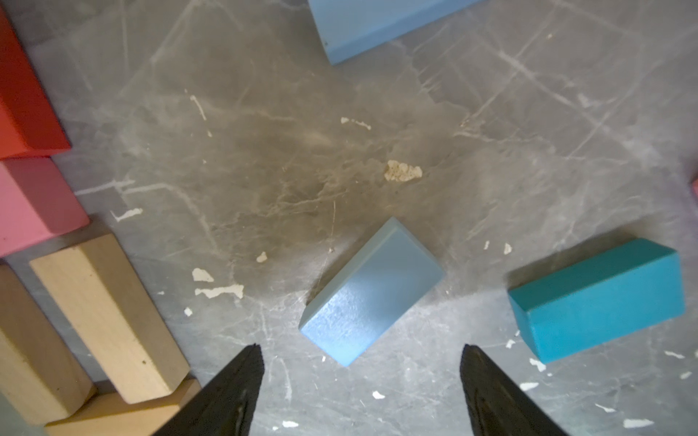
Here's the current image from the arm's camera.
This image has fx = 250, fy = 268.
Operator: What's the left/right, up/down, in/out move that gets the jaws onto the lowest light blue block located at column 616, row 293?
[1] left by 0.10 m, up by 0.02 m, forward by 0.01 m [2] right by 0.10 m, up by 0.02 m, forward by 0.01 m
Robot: 2
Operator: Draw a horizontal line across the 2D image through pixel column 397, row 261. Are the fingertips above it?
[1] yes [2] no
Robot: 2
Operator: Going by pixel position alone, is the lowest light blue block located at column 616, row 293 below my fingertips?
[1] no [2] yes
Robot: 1
